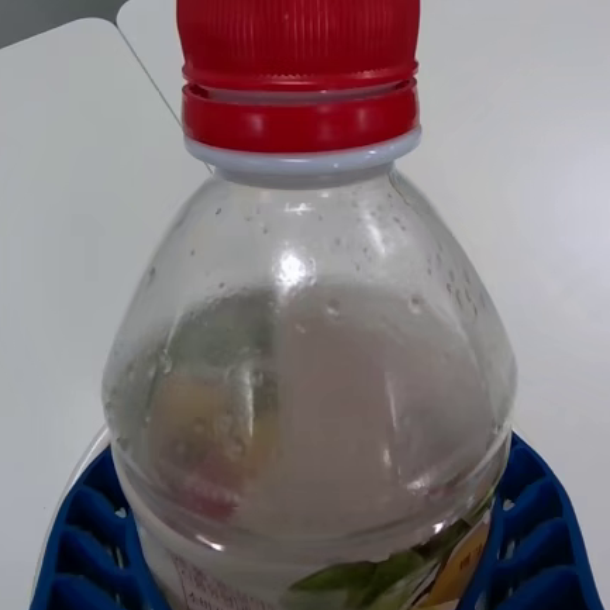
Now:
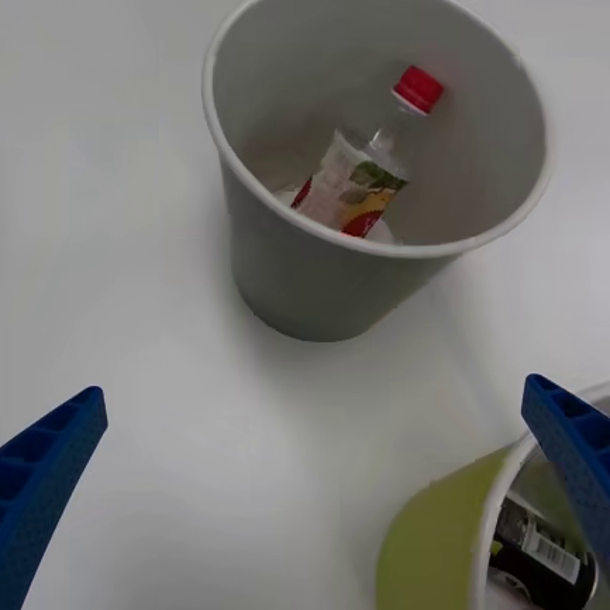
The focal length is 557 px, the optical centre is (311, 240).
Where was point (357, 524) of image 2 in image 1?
out of view
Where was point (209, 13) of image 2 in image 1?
[132, 216]
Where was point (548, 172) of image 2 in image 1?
out of view
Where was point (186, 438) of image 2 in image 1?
out of view
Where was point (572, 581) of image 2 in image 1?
out of view
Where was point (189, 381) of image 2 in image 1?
out of view
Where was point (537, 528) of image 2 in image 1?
out of view
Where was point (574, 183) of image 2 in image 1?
out of view
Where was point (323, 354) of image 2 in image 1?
out of view
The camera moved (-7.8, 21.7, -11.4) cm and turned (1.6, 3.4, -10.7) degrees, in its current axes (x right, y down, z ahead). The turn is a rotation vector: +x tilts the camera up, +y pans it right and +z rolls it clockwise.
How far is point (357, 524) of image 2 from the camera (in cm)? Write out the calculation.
Match in image 1: out of view, so can't triangulate
Depth by eye ≈ 41.2 cm
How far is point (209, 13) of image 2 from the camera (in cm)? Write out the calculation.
Match in image 1: (132, 216)
Lens distortion: small
With the camera's turn undone = (132, 216) rotated by (-1.6, -3.4, 10.7) degrees = (102, 195)
Parallax in y = 195 - 13 = 182 px
Pixels from centre = 195 - 240 = -45 px
Depth = (focal length · move down - pixels from centre · move ahead) / parallax = (557 · 21.7 - (-45) · (-11.4)) / 182 = (12086.9 - 513) / 182 = 11573.9 / 182 = 63.6 cm
